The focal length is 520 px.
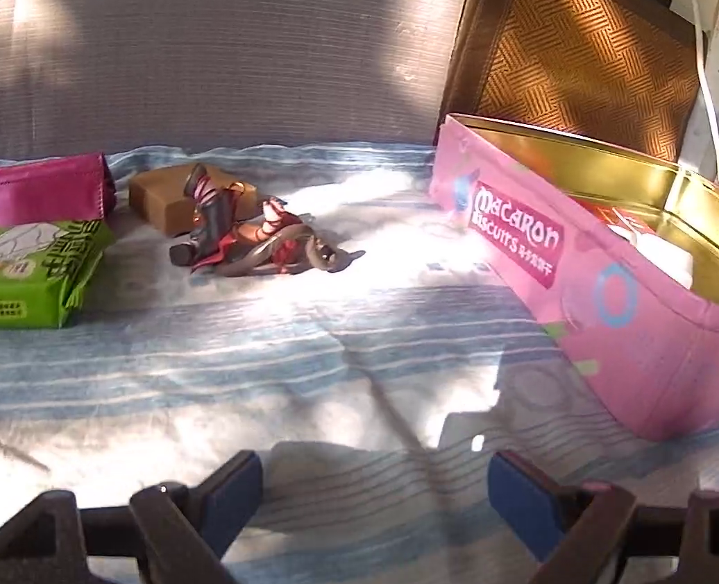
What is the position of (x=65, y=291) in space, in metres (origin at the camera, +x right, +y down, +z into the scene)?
(-0.125, -0.003, 0.195)

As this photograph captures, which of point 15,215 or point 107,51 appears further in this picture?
point 107,51

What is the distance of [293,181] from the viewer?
1.304 feet

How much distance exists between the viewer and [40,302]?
0.193 metres

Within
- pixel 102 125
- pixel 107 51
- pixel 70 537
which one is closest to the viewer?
pixel 70 537

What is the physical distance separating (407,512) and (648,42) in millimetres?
532

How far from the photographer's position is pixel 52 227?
23.7 cm

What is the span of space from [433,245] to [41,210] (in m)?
0.246

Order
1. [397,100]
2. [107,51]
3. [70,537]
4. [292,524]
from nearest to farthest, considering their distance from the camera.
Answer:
[70,537]
[292,524]
[107,51]
[397,100]

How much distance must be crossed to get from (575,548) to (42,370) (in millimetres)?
196

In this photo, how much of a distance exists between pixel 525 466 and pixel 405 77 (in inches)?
14.61

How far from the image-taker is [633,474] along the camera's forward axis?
17.4 cm

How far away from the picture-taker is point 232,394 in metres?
0.186

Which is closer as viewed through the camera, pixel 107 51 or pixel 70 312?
pixel 70 312

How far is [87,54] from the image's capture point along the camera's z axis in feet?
1.043

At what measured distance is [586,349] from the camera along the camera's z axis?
0.230m

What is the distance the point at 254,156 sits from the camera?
15.28 inches

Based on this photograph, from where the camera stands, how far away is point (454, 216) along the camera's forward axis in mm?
378

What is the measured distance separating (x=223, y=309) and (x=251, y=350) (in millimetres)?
34

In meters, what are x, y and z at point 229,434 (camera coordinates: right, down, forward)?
(-0.045, 0.048, 0.169)

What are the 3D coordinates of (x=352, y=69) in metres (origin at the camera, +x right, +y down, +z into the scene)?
(-0.007, -0.184, 0.399)

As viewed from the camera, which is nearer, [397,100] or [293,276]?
[293,276]

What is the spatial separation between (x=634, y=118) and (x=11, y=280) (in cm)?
58.7
